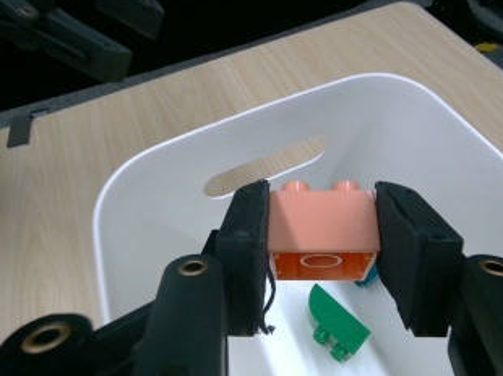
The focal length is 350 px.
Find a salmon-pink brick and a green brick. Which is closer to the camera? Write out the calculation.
Salmon-pink brick: pixel (322, 232), depth ≈ 9.6 cm
Green brick: pixel (338, 324), depth ≈ 22.8 cm
Comparison: 9.6 < 22.8
Closer to the camera: salmon-pink brick
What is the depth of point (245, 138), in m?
0.20
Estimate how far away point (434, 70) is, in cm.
42.0
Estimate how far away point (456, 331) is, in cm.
7.0
